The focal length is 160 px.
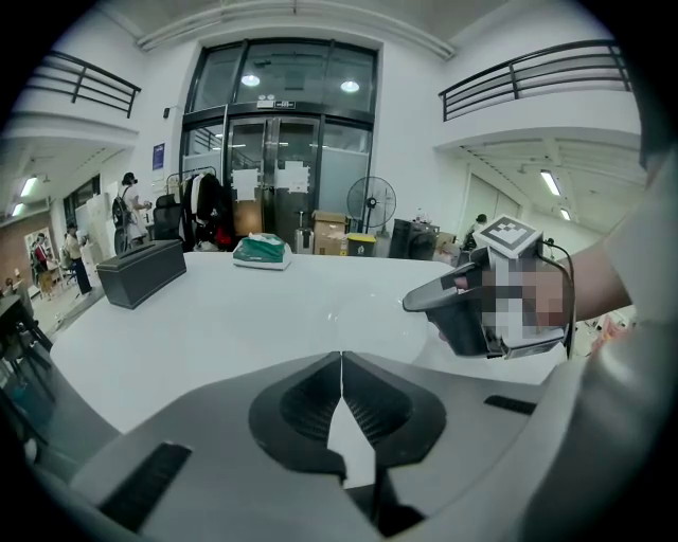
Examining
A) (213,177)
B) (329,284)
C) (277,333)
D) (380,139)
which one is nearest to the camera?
(277,333)

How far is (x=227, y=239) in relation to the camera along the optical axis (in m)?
2.294

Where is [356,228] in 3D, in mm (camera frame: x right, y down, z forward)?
(374, -918, 3147)

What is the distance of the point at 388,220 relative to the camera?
9.026 feet

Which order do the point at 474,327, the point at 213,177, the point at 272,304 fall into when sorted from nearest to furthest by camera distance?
1. the point at 474,327
2. the point at 272,304
3. the point at 213,177

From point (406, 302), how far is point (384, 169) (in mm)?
2954

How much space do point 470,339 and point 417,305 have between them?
78 mm

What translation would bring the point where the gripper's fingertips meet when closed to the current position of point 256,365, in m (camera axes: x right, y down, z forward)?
(-0.110, 0.064, 0.063)

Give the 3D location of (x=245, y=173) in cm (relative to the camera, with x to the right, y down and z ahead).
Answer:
(-160.3, -174.3, 227.4)

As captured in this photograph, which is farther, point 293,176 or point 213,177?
point 293,176

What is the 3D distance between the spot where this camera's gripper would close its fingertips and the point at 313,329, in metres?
0.143

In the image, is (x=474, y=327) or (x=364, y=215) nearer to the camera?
(x=474, y=327)

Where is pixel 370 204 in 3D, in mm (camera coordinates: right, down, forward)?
(511, -1088, 2386)

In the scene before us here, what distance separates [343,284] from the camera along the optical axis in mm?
395

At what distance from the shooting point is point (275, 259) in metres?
0.415

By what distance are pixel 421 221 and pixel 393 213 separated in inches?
22.50

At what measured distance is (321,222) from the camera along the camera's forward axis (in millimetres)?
2453

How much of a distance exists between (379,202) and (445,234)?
5.659 feet

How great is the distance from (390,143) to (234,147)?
105.85 inches

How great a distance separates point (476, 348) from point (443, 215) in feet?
12.196

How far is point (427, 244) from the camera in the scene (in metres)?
2.338

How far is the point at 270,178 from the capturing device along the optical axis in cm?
241.1

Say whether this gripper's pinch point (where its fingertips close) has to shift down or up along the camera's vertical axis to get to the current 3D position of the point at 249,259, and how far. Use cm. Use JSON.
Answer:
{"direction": "up", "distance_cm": 9.1}

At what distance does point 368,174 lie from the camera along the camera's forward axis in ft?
8.796

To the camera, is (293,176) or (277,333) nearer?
(277,333)

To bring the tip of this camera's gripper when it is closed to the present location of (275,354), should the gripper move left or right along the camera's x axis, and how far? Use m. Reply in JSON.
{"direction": "left", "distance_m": 0.091}

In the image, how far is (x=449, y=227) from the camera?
3068 millimetres
